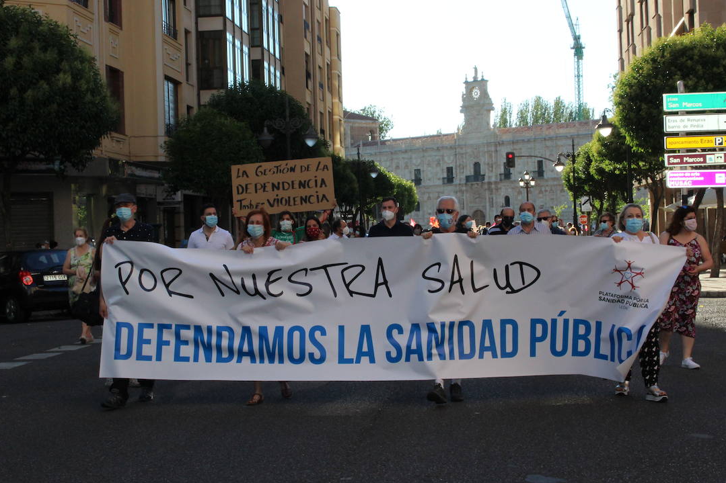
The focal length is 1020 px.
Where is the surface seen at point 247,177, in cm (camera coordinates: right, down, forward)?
(-210, -116, 1839)

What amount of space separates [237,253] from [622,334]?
343 cm

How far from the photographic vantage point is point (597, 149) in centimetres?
4743

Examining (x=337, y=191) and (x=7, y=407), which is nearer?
(x=7, y=407)

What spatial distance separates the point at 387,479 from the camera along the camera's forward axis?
5.94 metres

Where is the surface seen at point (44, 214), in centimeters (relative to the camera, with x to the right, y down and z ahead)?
(-969, -82, 3080)

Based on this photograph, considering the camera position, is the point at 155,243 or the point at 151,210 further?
the point at 151,210

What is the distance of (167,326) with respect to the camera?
9.04 m

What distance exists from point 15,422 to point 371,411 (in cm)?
287

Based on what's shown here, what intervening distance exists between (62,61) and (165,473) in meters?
21.4

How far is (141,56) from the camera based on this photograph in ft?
116

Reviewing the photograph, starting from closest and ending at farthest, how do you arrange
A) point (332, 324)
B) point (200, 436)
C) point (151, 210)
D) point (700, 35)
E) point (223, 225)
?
point (200, 436) < point (332, 324) < point (700, 35) < point (151, 210) < point (223, 225)

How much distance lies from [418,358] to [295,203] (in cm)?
978

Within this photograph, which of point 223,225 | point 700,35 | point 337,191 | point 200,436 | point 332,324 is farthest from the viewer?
point 337,191

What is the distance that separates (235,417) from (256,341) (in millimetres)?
956

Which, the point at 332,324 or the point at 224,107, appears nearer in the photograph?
the point at 332,324

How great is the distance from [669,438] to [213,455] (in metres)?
3.09

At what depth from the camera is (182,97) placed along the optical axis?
39.5 metres

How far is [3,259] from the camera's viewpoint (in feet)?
68.7

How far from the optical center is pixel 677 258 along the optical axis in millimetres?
9079

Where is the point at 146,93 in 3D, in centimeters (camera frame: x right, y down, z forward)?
(-758, -518, 3545)

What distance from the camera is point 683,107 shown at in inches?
962

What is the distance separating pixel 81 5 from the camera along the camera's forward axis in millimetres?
30739
